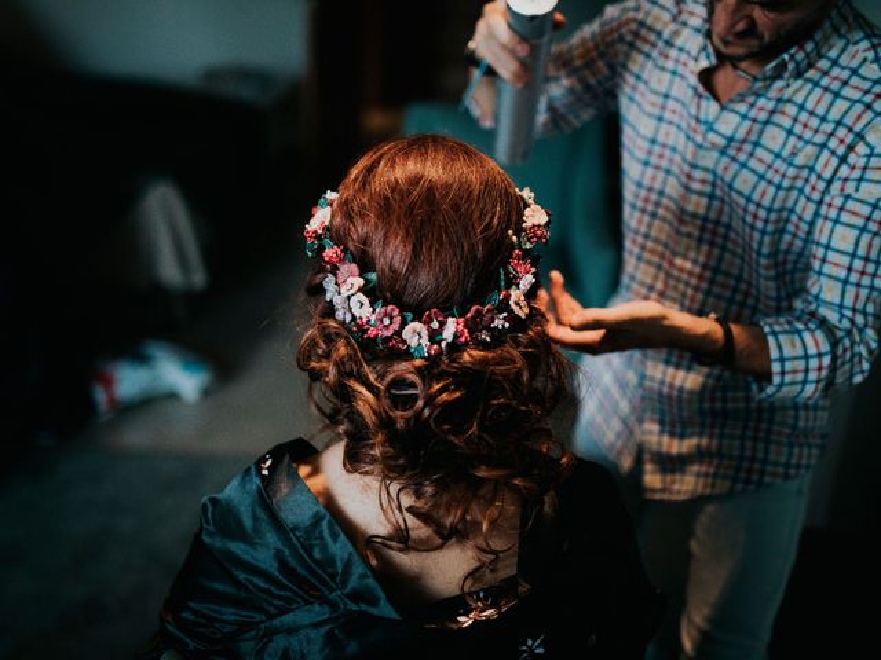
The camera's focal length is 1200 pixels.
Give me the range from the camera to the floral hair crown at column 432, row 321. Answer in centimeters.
93.2
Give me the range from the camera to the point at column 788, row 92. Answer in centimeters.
110.5
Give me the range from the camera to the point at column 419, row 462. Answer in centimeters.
96.3
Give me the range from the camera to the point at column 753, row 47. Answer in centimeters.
108.9
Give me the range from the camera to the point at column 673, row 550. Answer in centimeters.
136.3
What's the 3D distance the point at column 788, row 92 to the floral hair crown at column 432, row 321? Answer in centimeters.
42.6
